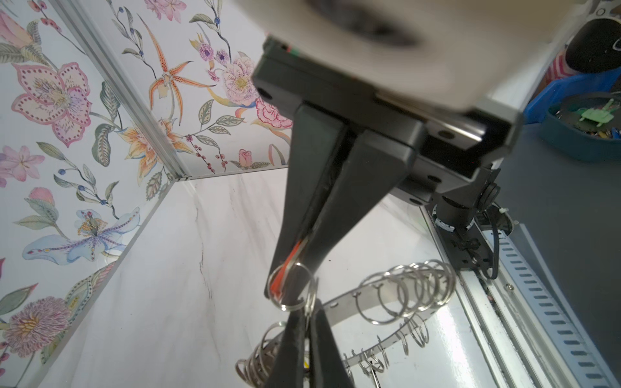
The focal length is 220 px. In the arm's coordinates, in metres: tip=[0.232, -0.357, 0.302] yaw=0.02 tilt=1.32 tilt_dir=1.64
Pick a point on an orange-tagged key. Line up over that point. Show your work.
Orange-tagged key: at (280, 277)
Where the gripper would land: below the image
Gap right in the image ≈ -0.008 m
Gap up in the image ≈ 0.008 m
Image right, in the arm's axes = (cos(yaw), sin(yaw)) = (cos(0.02), sin(0.02)) = (1.000, 0.020)
Image up, in the arm's axes = (-sin(yaw), cos(yaw)) = (-0.020, 1.000)
Move = gap right × image right + gap up × image up = -0.008 × (1.000, 0.020) + 0.008 × (-0.020, 1.000) = (-0.008, 0.008) m
Target = tip + move = (0.232, -0.357) + (-0.008, 0.008) = (0.224, -0.349) m
Distance to move = √((-0.008)² + 0.008²) = 0.011 m
Lined up to begin with (within 0.02 m)? 0.011 < 0.02, so yes
